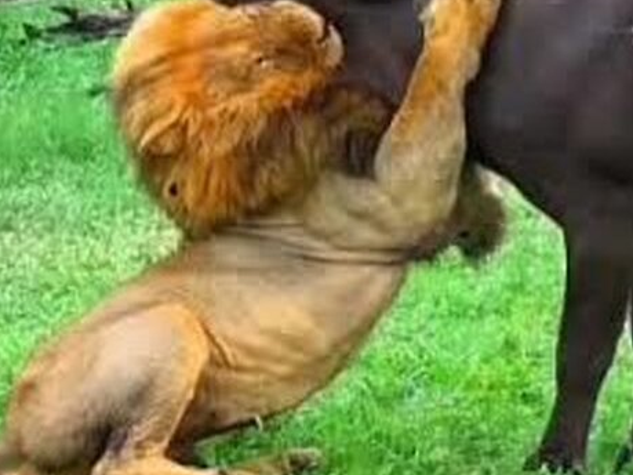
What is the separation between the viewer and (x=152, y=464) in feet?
19.6

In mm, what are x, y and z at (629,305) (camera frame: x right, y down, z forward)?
(709, 155, 6326)

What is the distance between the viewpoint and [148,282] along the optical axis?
21.1 ft

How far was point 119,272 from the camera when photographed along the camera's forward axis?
28.7 ft

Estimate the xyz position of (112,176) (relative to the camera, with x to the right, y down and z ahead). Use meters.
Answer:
(-0.75, -0.23, 10.38)

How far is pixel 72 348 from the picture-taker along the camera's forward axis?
6184mm

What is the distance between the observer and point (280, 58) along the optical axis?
20.9 feet

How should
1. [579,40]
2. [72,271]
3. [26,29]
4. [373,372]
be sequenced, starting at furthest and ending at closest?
[26,29], [72,271], [373,372], [579,40]

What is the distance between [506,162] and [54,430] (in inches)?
45.0

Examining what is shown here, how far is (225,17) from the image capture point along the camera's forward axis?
6.37 m

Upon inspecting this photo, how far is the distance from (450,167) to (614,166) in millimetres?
408

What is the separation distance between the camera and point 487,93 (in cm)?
612

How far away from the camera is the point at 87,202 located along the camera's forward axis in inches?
390

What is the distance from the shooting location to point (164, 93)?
636 centimetres

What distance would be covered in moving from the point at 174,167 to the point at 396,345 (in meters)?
1.30

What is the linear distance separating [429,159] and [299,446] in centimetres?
79

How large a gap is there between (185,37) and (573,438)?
127 centimetres

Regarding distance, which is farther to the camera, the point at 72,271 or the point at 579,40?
the point at 72,271

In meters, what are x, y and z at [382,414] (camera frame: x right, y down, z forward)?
(0.16, 0.43, 6.80)

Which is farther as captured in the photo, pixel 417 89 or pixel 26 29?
pixel 26 29

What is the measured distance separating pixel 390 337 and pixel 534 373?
1.86 ft

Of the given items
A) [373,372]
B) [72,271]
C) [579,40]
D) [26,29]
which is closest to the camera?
[579,40]

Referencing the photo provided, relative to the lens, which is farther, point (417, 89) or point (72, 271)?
point (72, 271)
